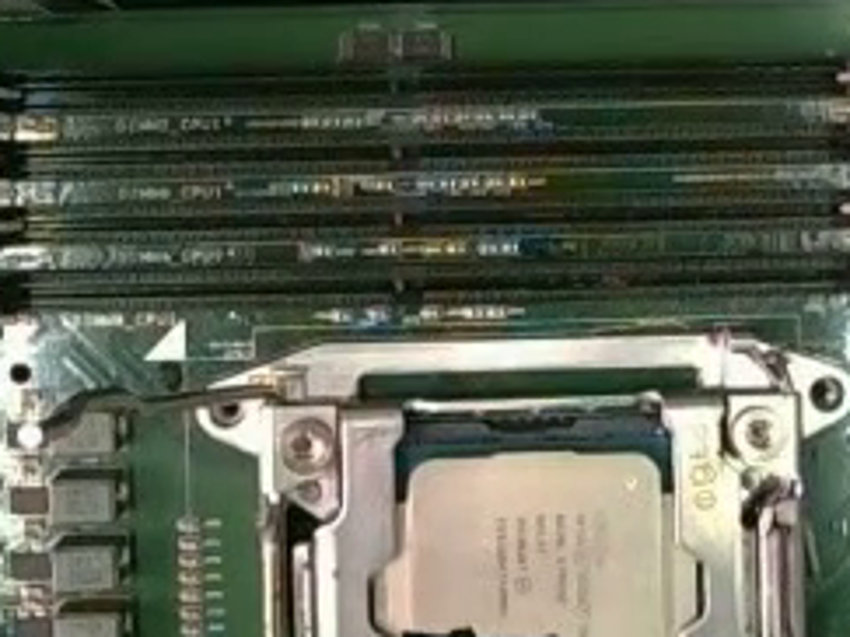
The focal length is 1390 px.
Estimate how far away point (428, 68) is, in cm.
21.6
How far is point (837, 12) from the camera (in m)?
0.217
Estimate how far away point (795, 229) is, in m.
0.215
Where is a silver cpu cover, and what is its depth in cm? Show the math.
Location: (648, 547)
Edges: (267, 584), (802, 573)
Apparent span = √((802 - 267)² + (584 - 573)²) = 535 px
True span ≈ 8.2 cm
Depth = focal length · true span / apparent span = 1390 · 8.2 / 535 = 21.3 cm
